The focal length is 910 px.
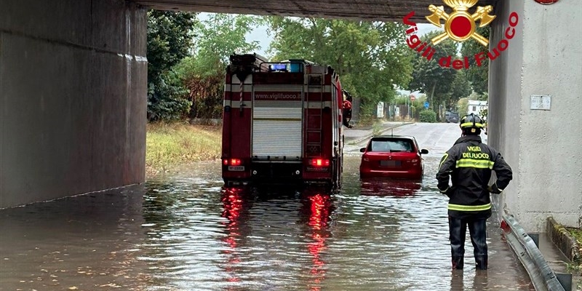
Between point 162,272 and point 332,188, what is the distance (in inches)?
505

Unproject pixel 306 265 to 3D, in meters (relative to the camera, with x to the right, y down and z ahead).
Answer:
(0.19, 1.43, 10.87)

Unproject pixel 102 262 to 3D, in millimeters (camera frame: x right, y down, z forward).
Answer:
(-2236, 1397, 10820)

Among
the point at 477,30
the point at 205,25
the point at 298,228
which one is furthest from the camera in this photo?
the point at 205,25

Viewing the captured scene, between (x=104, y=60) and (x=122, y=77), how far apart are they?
1.48 m

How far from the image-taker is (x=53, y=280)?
31.4 ft

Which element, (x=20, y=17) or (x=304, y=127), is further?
(x=304, y=127)

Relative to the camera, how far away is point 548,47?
43.4ft

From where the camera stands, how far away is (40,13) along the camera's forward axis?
17375mm

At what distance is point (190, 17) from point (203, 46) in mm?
20282

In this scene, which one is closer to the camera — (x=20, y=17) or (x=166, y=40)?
(x=20, y=17)

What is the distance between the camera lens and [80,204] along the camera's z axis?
59.3 ft

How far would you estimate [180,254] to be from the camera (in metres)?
11.6

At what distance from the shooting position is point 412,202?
1998 cm

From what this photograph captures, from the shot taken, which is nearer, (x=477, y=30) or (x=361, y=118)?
(x=477, y=30)

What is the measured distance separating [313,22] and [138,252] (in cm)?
5697

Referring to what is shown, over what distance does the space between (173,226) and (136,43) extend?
10.2m

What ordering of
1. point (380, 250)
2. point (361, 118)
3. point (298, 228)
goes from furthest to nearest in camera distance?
point (361, 118) > point (298, 228) > point (380, 250)

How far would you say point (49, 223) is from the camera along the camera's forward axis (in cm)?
1470

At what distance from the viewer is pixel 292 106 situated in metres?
21.0

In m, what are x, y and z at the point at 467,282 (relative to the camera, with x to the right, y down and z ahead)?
(1.91, 1.49, 9.88)

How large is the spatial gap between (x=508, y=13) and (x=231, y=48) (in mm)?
47441

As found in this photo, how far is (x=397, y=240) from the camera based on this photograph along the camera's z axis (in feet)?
44.1
